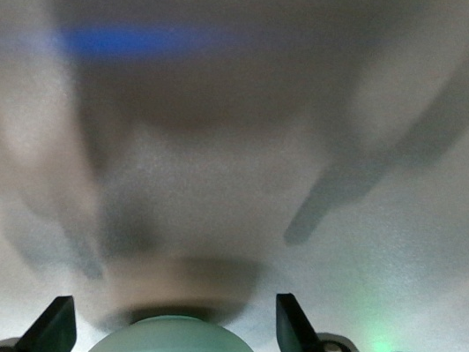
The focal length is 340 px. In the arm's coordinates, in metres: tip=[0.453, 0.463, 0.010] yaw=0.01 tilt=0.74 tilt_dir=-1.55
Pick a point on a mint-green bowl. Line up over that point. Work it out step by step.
Mint-green bowl: pixel (165, 349)
Where the gripper would land: (177, 298)
Error right in the picture ~ -0.004 m
Error up in the picture ~ 0.010 m, ignoring height (the point only appears below the landing spot because of the viewpoint)
Picture right, in the arm's axes = (cos(yaw), sin(yaw)) = (cos(0.01), sin(0.01)) = (1.000, 0.010)
Picture up, in the arm's axes = (-sin(yaw), cos(yaw)) = (-0.010, 1.000)
Move = error right * picture right + error up * picture up = -0.004 * (1.000, 0.010) + 0.010 * (-0.010, 1.000) = (-0.004, 0.010) m
Target = tip + move = (0.453, 0.463) + (-0.004, 0.010) = (0.449, 0.473) m
Length of the move = sqrt((-0.004)**2 + 0.010**2) = 0.011 m
Lined up before the move (within 0.02 m)? 0.011 < 0.02, so yes
